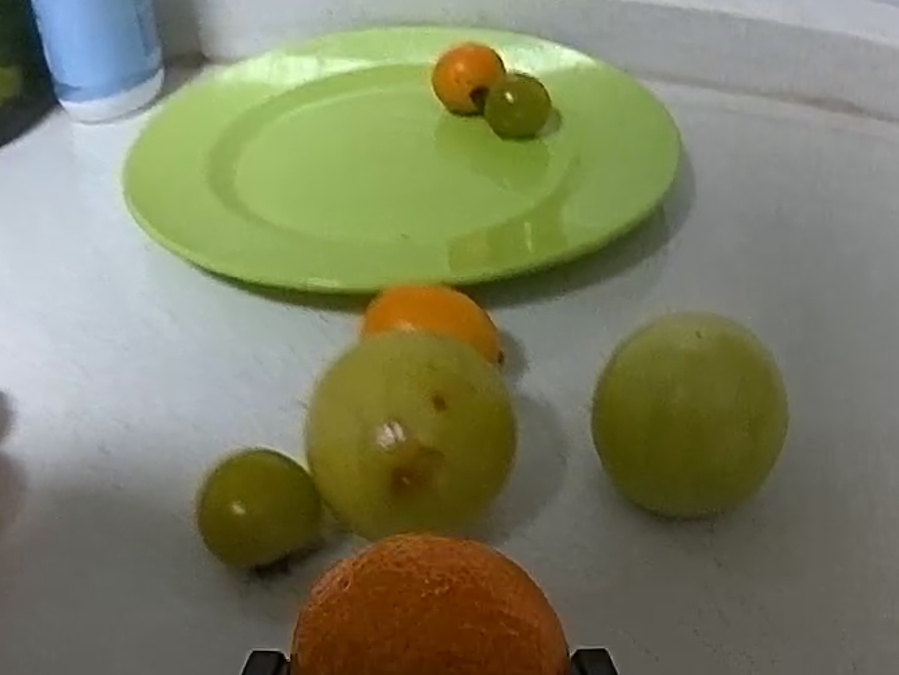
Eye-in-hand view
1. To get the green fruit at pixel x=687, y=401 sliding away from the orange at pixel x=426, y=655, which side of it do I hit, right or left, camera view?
Left
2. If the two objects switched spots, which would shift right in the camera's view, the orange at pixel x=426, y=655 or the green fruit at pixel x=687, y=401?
The orange
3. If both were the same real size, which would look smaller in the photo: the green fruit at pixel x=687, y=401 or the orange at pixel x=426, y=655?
The green fruit
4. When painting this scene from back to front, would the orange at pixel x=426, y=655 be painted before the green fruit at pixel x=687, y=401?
No
